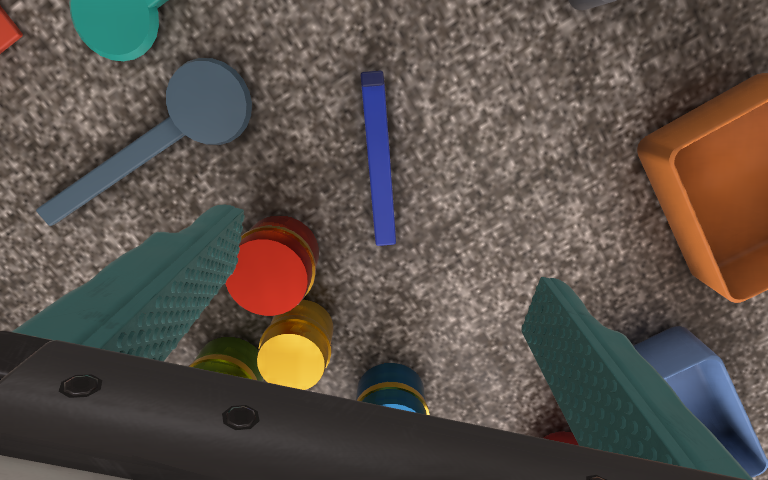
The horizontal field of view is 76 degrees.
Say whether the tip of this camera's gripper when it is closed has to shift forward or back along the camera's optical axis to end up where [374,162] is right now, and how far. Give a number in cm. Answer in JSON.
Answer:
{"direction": "forward", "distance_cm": 17.6}

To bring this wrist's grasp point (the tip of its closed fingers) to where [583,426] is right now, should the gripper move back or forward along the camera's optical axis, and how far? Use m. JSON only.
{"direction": "back", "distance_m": 0.053}

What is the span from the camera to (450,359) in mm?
430

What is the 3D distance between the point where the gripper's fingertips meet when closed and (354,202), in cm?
20.5

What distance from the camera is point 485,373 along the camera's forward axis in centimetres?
43.5

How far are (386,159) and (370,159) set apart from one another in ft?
0.038

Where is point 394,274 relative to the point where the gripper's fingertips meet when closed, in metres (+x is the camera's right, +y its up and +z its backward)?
(0.007, -0.016, -0.219)

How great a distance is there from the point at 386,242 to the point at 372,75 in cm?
12.2

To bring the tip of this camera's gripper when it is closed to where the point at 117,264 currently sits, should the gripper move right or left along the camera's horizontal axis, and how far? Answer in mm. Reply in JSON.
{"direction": "left", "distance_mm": 65}

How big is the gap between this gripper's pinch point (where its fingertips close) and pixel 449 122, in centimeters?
20.9

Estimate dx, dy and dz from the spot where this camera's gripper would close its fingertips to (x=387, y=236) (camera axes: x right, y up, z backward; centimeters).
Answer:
(0.1, 1.5, -19.5)

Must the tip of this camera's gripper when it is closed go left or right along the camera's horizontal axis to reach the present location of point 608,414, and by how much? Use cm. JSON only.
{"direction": "right", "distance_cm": 5.4}

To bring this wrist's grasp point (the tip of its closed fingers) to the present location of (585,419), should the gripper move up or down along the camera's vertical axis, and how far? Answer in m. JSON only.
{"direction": "down", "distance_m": 0.036}

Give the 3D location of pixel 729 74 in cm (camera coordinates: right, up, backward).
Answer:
(24.5, 11.7, -35.1)

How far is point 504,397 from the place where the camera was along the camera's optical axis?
0.443m

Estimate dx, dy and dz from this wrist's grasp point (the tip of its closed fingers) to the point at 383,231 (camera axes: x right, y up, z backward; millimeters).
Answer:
(-2, 19, -193)

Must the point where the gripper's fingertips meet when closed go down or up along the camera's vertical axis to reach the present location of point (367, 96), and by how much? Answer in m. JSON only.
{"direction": "up", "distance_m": 0.112}

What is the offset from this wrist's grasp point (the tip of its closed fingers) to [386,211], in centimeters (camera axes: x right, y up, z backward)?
(0.0, 3.3, -18.8)

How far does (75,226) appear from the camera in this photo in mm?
393
